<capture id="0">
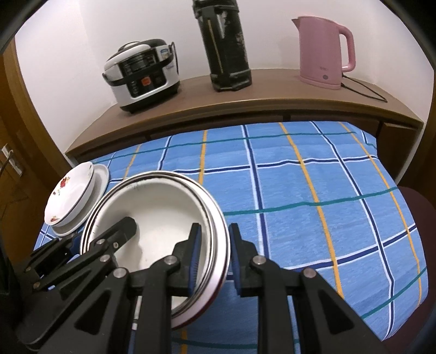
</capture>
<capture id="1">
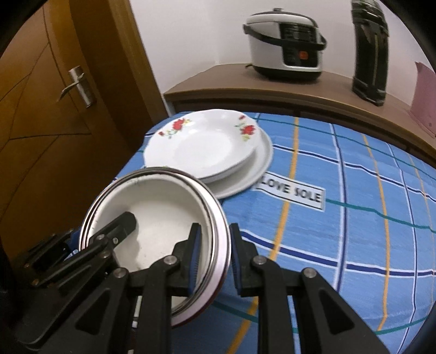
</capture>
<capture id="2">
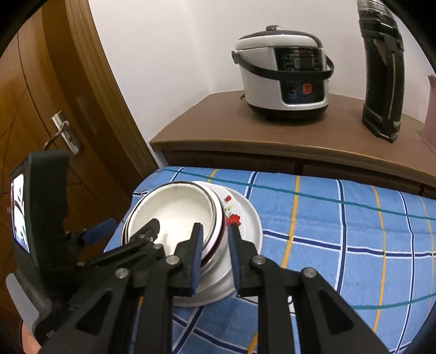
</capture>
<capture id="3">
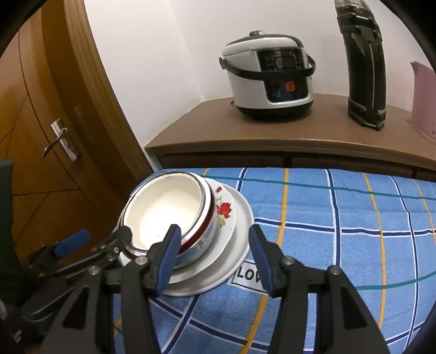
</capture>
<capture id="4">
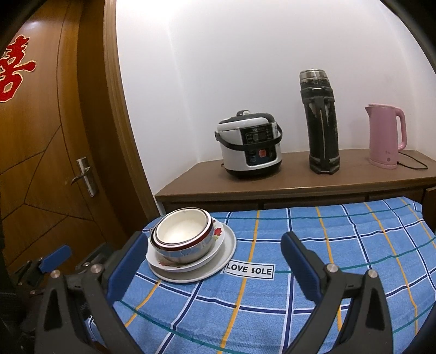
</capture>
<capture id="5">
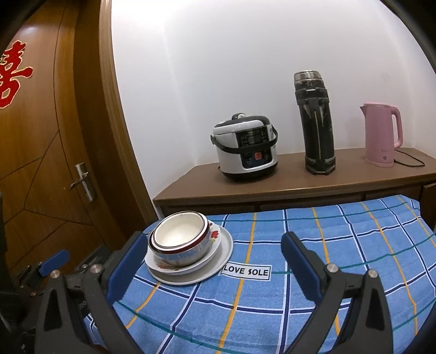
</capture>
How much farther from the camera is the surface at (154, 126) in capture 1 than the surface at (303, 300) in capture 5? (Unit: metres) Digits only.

0.227

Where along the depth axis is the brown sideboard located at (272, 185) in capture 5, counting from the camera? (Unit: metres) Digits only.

0.473

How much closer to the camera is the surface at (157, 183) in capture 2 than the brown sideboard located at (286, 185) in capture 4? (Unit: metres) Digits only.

0.093

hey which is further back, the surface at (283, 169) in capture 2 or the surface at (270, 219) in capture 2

surface at (283, 169) in capture 2

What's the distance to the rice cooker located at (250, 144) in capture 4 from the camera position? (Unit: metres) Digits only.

0.472

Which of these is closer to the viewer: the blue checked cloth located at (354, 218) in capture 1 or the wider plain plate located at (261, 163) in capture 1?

blue checked cloth

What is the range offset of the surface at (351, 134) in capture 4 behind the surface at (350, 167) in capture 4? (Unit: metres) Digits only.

0.136

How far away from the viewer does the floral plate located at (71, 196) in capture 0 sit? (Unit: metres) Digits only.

0.286

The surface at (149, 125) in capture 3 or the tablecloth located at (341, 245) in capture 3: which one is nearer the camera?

tablecloth located at (341, 245) in capture 3

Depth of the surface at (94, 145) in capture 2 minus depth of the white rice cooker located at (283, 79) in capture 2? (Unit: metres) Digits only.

0.191

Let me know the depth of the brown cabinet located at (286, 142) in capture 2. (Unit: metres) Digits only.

0.272

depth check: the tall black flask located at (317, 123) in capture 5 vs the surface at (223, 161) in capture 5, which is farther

surface at (223, 161) in capture 5

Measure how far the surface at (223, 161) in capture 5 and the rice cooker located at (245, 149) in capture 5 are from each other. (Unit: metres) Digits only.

0.097

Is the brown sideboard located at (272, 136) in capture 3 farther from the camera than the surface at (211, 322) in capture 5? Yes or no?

Yes

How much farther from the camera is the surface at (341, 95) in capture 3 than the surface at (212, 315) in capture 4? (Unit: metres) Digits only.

0.224

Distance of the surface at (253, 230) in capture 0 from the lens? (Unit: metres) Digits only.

0.185

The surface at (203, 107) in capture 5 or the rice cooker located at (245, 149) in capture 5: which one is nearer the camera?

rice cooker located at (245, 149) in capture 5

